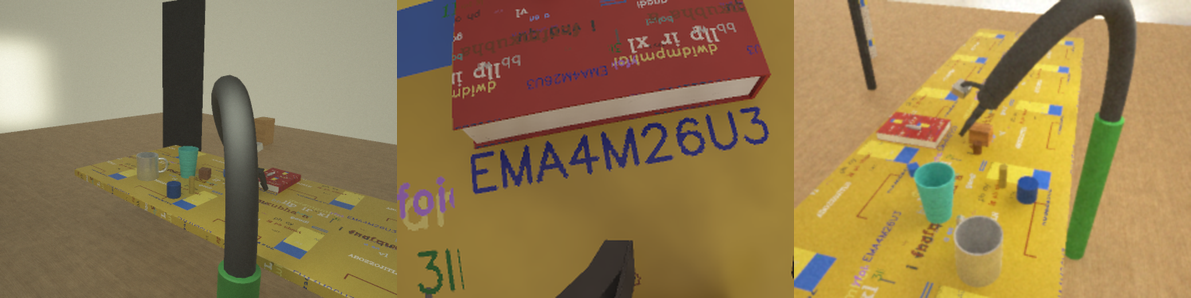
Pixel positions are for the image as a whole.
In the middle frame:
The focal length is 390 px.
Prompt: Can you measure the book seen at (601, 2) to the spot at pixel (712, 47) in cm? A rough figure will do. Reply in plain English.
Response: Measured in 3D, the distance from the book seen at (601, 2) to the spot at pixel (712, 47) is 5 centimeters.

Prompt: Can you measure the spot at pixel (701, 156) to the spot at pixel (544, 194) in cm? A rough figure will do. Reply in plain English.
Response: Measured in 3D, the distance from the spot at pixel (701, 156) to the spot at pixel (544, 194) is 7 centimeters.

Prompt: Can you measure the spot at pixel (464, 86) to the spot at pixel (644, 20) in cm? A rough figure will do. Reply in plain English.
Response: Measured in 3D, the distance from the spot at pixel (464, 86) to the spot at pixel (644, 20) is 7 centimeters.

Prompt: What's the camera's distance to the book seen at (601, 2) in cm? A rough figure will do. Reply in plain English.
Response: The z-distance from the camera to the book seen at (601, 2) is 15 centimeters.

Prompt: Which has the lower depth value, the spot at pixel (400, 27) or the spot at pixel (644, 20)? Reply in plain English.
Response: In the depth comparison of the spot at pixel (400, 27) and the spot at pixel (644, 20), the closer one is the spot at pixel (644, 20).

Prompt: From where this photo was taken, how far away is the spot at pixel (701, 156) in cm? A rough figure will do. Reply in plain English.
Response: The distance from the camera to the spot at pixel (701, 156) is 15 centimeters.

